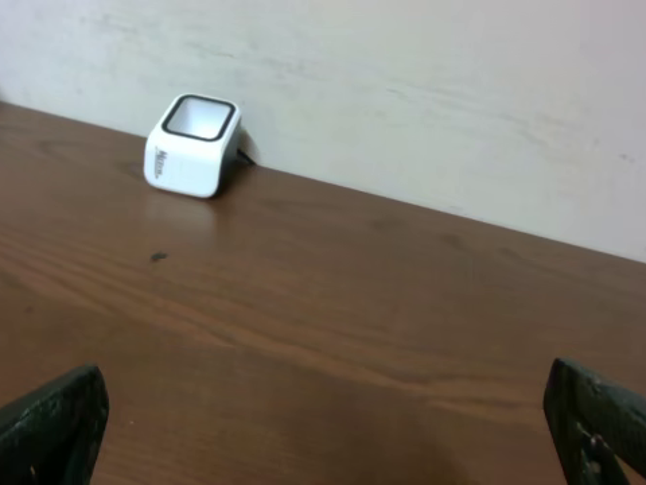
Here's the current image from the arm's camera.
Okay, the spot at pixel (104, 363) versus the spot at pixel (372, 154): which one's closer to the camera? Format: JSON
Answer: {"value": "spot at pixel (104, 363)"}
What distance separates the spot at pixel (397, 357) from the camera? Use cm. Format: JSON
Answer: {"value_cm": 35.2}
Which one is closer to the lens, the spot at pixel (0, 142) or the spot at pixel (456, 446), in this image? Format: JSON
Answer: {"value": "spot at pixel (456, 446)"}
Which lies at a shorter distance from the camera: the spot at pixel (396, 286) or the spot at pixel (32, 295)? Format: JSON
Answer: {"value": "spot at pixel (32, 295)"}
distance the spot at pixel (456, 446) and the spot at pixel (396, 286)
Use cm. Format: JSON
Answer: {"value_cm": 17.2}
